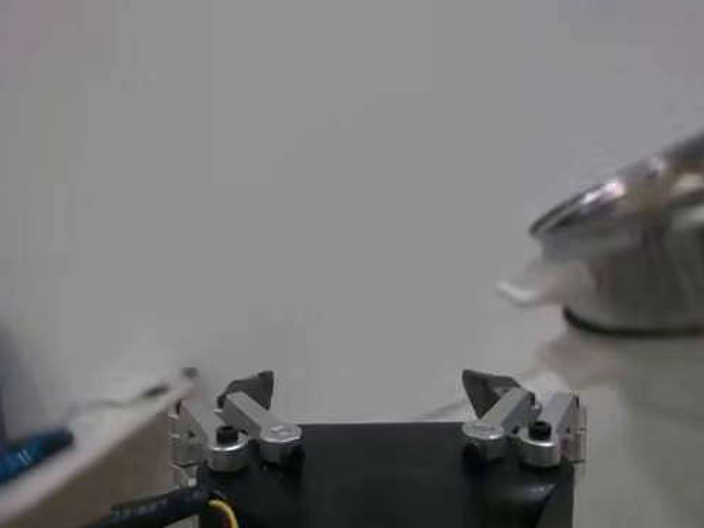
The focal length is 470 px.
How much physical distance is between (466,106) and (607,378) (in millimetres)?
463

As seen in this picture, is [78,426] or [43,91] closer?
[78,426]

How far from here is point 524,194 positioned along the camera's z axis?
66.0 cm

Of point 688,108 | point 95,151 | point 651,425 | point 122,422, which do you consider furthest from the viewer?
point 95,151

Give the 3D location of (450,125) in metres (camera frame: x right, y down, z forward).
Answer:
(0.138, -0.194, 0.664)

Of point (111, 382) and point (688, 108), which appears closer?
point (688, 108)

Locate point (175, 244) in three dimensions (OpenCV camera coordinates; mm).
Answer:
(-270, -30, 716)

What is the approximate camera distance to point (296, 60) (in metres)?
0.690

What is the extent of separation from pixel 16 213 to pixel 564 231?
806mm

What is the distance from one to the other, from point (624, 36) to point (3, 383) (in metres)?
1.067

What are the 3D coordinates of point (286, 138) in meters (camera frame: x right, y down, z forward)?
(-0.097, -0.183, 0.690)

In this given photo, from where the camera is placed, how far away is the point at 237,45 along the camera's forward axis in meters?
0.699

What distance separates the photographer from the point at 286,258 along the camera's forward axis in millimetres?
700

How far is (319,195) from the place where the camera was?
68.9 cm

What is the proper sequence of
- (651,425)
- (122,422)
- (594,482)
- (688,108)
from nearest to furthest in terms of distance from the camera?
1. (651,425)
2. (594,482)
3. (122,422)
4. (688,108)

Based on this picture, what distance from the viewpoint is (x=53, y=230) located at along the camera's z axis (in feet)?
2.411

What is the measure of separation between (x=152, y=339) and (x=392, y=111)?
0.501 m

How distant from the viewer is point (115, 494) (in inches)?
28.95

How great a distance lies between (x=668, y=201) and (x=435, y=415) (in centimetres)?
52.4

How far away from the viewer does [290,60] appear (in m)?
0.691

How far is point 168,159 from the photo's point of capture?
2.329ft

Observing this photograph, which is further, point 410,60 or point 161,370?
point 161,370

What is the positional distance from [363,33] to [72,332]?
0.642 m
